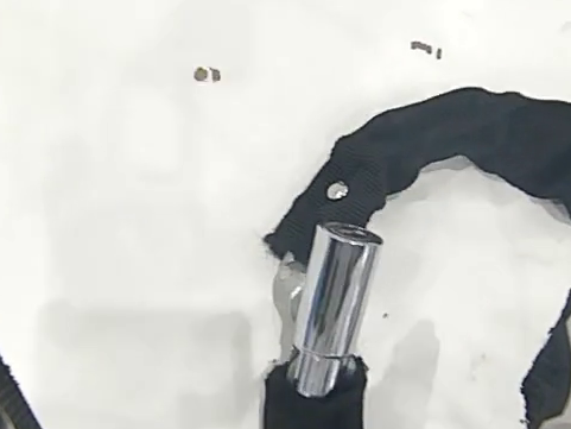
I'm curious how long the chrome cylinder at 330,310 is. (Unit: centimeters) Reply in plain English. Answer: Physically, the chrome cylinder at 330,310 is about 4.9 centimeters in length.
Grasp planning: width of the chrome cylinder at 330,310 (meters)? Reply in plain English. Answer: Measured across, the chrome cylinder at 330,310 comes to 0.018 meters.
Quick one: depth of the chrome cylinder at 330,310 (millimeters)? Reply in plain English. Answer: The distance between the lens and the chrome cylinder at 330,310 is 155 millimeters.
